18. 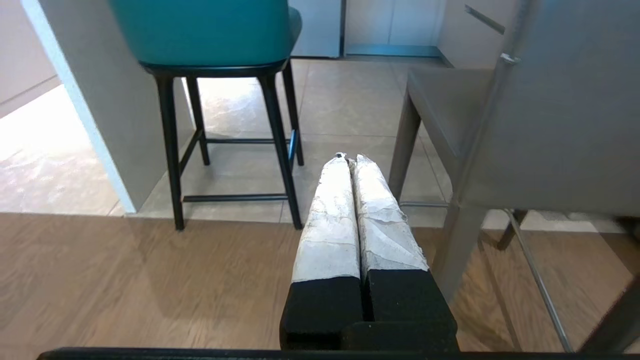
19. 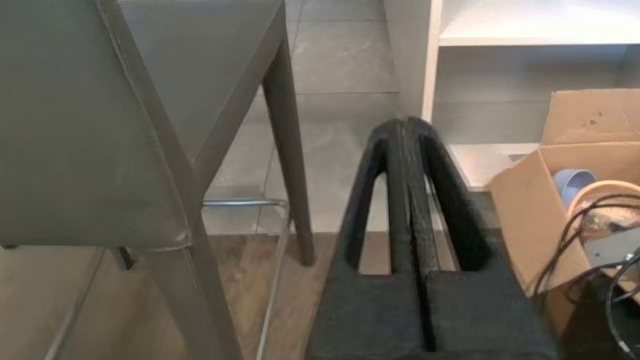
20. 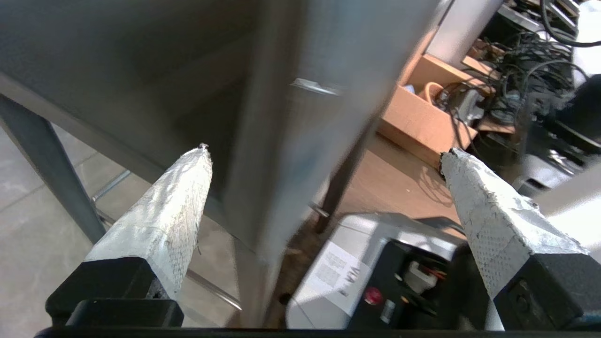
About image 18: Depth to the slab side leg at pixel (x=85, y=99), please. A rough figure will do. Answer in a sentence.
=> The slab side leg at pixel (x=85, y=99) sits 849 mm from the camera.
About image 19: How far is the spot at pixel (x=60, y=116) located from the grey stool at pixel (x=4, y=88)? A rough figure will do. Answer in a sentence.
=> A string stretched from the spot at pixel (x=60, y=116) to the grey stool at pixel (x=4, y=88) would measure 30 mm.
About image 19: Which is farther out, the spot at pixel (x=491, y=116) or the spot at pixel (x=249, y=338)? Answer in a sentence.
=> Of the two, the spot at pixel (x=491, y=116) and the spot at pixel (x=249, y=338), the farther is the spot at pixel (x=491, y=116).
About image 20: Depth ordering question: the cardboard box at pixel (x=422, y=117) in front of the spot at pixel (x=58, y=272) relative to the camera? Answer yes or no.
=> No
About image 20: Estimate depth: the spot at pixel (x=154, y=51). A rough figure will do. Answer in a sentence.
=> The distance between the lens and the spot at pixel (x=154, y=51) is 323 mm.
